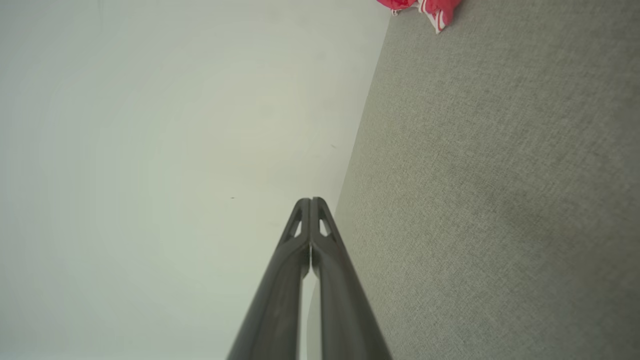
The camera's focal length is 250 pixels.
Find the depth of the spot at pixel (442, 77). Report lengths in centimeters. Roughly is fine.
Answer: approximately 21 centimeters
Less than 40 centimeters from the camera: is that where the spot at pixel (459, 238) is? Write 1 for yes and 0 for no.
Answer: 1
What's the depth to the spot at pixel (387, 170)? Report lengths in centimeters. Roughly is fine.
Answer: approximately 30 centimeters
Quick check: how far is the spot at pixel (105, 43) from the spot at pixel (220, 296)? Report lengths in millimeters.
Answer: approximately 758 millimeters
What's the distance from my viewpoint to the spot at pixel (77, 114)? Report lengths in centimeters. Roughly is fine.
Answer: approximately 53 centimeters
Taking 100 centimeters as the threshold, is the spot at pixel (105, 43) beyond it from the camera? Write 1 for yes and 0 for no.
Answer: 0
